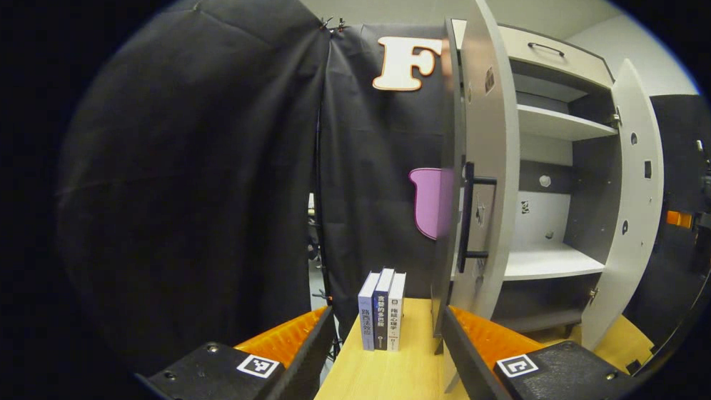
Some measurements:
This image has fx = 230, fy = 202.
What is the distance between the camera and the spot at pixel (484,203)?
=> approximately 10.2 inches
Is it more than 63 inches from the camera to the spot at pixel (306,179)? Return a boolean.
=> false
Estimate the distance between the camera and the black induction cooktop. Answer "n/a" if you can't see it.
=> n/a
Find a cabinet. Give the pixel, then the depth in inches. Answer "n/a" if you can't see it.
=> (554,164), 22.4 inches
